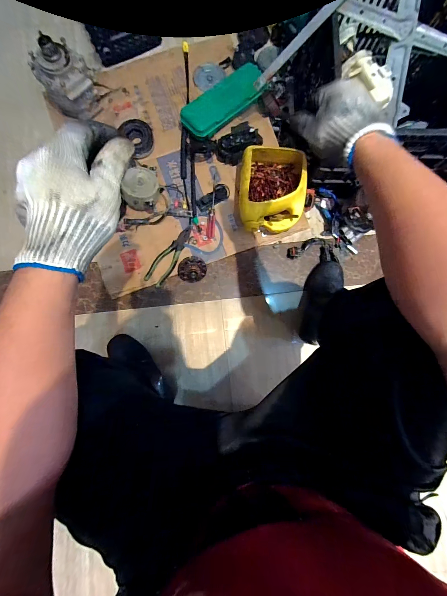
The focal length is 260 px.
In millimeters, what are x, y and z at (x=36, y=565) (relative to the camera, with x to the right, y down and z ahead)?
(-147, 211, 206)

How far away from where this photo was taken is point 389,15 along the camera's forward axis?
0.541 metres

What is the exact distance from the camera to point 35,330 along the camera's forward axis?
20.9 centimetres

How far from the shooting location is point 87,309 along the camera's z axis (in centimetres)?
75.5

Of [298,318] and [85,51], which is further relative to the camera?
[85,51]

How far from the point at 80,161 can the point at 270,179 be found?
642 millimetres

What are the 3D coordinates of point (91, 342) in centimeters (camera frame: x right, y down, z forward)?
(-36.0, 12.2, 70.8)

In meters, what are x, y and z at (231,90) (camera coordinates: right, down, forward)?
(0.024, -0.602, 0.754)

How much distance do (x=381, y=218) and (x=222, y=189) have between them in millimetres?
575

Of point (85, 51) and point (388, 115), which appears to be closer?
point (388, 115)

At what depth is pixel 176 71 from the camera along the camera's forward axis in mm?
828

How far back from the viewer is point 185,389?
28.45 inches

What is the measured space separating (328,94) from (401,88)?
50.1 cm

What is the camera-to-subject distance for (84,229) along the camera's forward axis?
213 millimetres

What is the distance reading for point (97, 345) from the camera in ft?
2.326

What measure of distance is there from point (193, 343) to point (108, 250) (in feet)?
1.170

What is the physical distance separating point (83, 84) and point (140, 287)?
23.63 inches

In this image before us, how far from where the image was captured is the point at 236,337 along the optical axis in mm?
748

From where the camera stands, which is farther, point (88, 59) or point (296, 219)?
point (88, 59)

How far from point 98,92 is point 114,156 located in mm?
803

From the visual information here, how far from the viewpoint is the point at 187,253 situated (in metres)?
0.750
